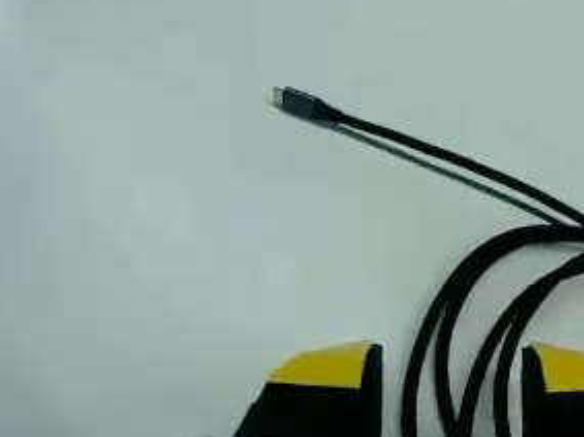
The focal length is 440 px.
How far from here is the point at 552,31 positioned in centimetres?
24.5

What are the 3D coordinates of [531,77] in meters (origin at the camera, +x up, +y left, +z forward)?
(0.082, -0.136, 0.214)

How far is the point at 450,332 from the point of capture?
0.132 metres

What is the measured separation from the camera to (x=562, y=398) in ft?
0.243

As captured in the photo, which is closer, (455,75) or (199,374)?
(199,374)

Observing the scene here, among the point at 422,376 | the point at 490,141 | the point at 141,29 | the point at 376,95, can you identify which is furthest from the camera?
the point at 141,29

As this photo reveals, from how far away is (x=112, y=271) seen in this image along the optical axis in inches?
6.47

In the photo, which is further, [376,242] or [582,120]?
[582,120]

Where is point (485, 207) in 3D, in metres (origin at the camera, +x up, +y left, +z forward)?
(0.004, -0.079, 0.166)

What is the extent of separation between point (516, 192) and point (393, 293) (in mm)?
74

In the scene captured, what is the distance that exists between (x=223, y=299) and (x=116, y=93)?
0.468 feet

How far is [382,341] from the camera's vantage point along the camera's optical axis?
0.139 meters

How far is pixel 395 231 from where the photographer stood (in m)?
0.164

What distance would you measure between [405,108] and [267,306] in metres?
0.118

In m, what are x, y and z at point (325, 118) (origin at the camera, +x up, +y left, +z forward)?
(0.047, -0.015, 0.201)

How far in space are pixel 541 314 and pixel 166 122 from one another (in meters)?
0.188

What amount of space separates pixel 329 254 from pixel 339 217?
17 mm

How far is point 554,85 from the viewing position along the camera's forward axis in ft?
0.686

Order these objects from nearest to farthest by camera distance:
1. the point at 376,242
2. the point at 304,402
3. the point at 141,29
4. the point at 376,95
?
the point at 304,402 < the point at 376,242 < the point at 376,95 < the point at 141,29

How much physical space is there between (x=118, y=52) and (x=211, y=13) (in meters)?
0.070

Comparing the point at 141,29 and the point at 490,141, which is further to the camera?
the point at 141,29

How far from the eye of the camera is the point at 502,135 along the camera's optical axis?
188 mm

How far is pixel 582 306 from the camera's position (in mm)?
134
